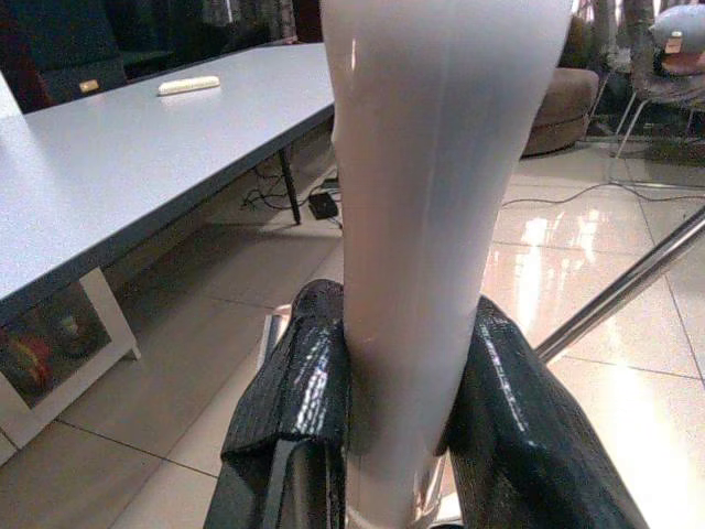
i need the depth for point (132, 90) It's roughly 97.3 cm from the lens.
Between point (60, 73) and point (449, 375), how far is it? I get 128.4 cm.
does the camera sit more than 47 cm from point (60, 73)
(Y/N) Y.
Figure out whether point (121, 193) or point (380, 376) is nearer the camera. Going with point (380, 376).
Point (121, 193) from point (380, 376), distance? It comes to 43.4 cm.
